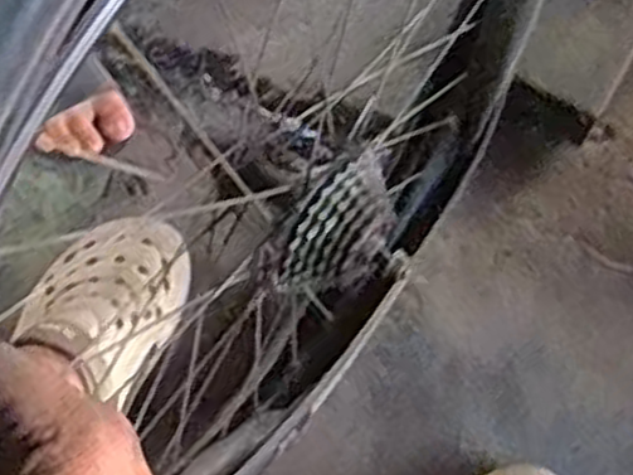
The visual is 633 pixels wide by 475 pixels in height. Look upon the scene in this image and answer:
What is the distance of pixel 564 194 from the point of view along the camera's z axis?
892 mm

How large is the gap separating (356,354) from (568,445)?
19.6cm

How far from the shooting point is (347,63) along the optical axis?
926 mm

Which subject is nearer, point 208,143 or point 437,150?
point 437,150

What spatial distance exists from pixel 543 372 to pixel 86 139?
46.9 centimetres

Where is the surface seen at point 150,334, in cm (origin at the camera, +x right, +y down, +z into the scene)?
(-13.6, 7.9, 79.7)

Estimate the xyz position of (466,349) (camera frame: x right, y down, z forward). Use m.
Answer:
(0.132, 0.098, 0.845)

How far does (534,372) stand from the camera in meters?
0.84

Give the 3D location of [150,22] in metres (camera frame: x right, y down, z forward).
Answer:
(-0.172, -0.223, 0.973)

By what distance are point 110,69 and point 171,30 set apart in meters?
0.08

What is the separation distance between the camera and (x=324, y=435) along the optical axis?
2.704 feet

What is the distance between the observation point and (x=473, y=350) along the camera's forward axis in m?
0.84

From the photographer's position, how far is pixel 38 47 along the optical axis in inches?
10.50

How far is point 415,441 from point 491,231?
203 millimetres

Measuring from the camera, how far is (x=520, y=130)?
2.870 feet

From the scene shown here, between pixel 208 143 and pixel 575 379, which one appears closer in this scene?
pixel 575 379

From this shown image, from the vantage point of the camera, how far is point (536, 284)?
86.6 cm

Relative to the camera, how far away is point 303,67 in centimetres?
93.4

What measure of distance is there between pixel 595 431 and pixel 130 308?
1.338ft

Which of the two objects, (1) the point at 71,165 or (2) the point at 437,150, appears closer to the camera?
(2) the point at 437,150

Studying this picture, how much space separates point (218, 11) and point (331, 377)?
16.08 inches
